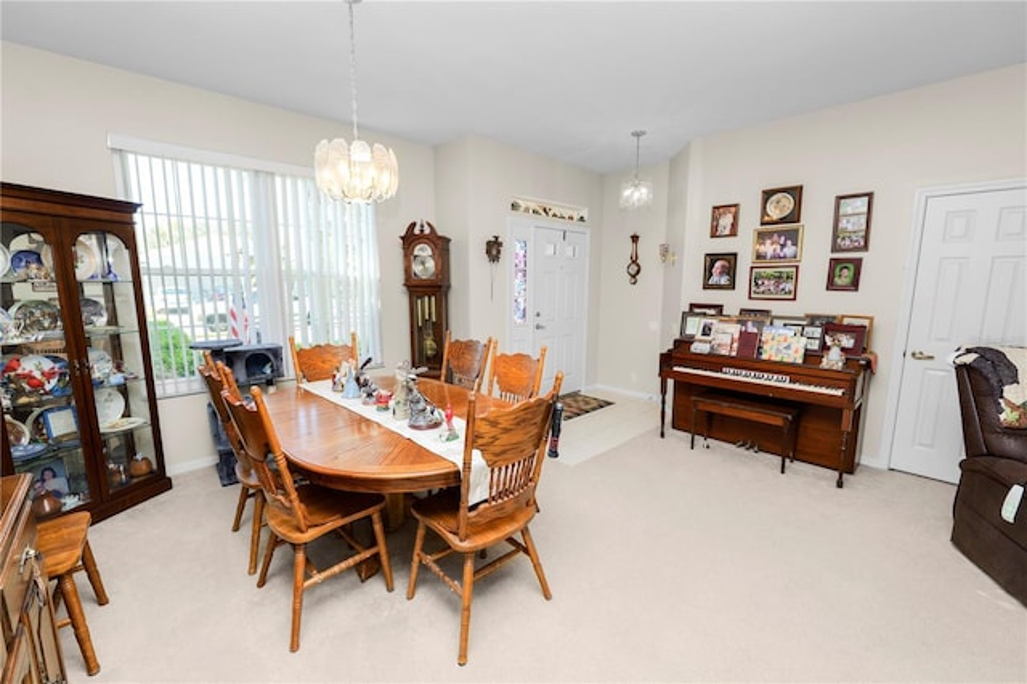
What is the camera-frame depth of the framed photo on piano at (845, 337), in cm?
313.7
